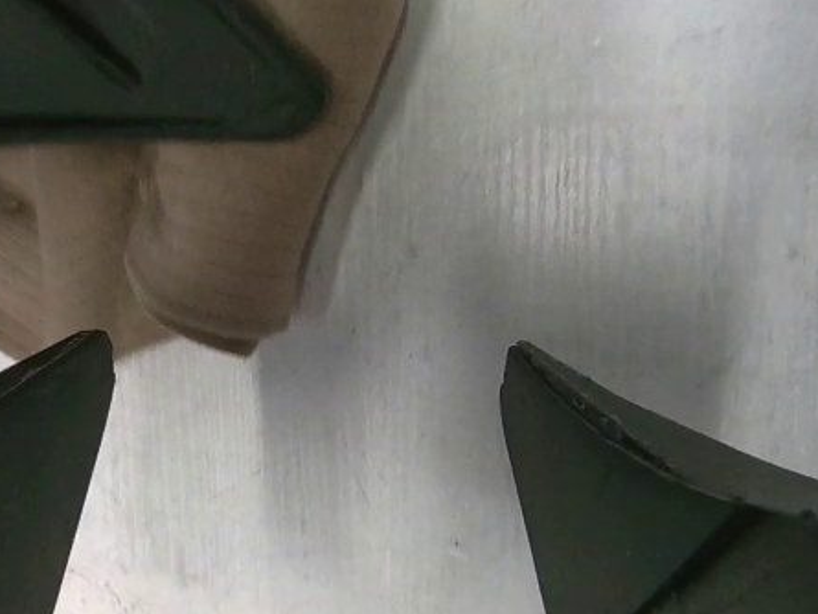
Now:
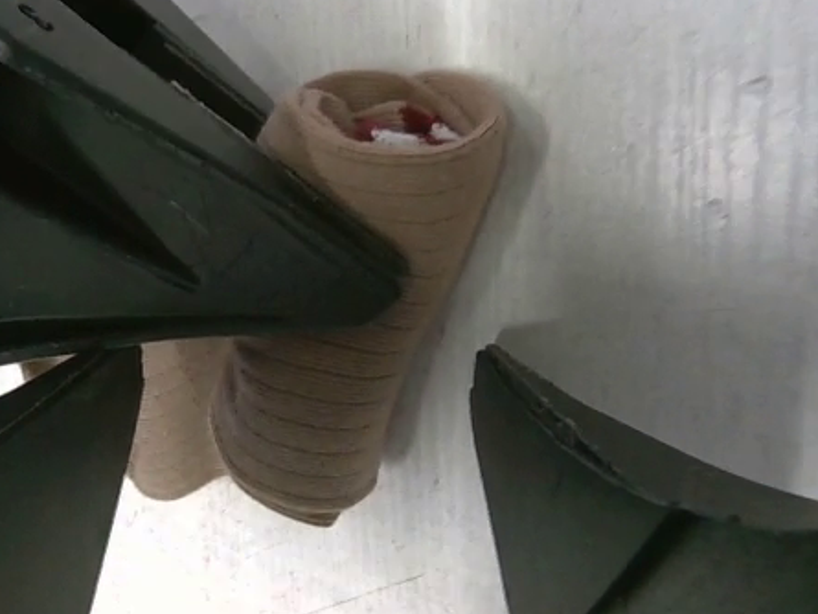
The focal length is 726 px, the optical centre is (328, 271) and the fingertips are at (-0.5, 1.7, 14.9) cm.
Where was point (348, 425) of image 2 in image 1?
[270, 246]
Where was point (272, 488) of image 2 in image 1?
[193, 309]
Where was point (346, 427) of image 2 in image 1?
[268, 248]
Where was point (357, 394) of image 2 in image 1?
[280, 214]
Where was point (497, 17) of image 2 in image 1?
out of view
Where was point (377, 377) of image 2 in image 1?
[298, 200]
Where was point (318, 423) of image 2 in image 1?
[243, 243]
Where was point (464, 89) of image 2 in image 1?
out of view
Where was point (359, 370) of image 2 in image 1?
[283, 190]
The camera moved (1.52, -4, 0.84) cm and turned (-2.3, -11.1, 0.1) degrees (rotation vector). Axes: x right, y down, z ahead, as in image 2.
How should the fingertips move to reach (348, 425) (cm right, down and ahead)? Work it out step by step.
Match in image 1: (270, 246)
Lens distortion: small
With the camera's turn undone = (270, 246) rotated by (2.3, 11.1, -0.1) degrees = (411, 217)
Shift in y = 217 - 425 = -208 px
Pixels from centre = 217 - 271 = -54 px
Depth = (focal length × move down - pixels from centre × move ahead) / shift = (726 × (-4) - (-54) × 0.84) / (-208) = (-2904 - (-45.36)) / (-208) = -2858.64 / (-208) = 13.7 cm
Right of the camera = (x - centre x) × depth / focal length = (348 - 328) × 13.7 / 726 = 0.4 cm
Down from the camera = (y - centre y) × depth / focal length = (425 - 271) × 13.7 / 726 = 2.9 cm
From the fingertips = (right, down, depth) - fingertips = (0.4, 2.9, 13.7) - (-0.5, 1.7, 14.9) = (0.9, 1.2, -1.2) cm
Would the fingertips close on that exact spot? yes
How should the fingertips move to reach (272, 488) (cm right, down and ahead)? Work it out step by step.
Match in image 1: (193, 309)
Lens distortion: small
With the camera's turn undone = (193, 309) rotated by (2.3, 11.1, -0.1) degrees = (335, 279)
Shift in y = 279 - 488 = -209 px
Pixels from centre = 279 - 271 = 8 px
Depth = (focal length × move down - pixels from centre × move ahead) / shift = (726 × (-4) - 8 × 0.84) / (-209) = (-2904 - 6.72) / (-209) = -2910.72 / (-209) = 13.9 cm
Right of the camera = (x - centre x) × depth / focal length = (272 - 328) × 13.9 / 726 = -1.1 cm
Down from the camera = (y - centre y) × depth / focal length = (488 - 271) × 13.9 / 726 = 4.2 cm
From the fingertips = (right, down, depth) - fingertips = (-1.1, 4.2, 13.9) - (-0.5, 1.7, 14.9) = (-0.6, 2.5, -1.0) cm
Would the fingertips close on that exact spot? maybe
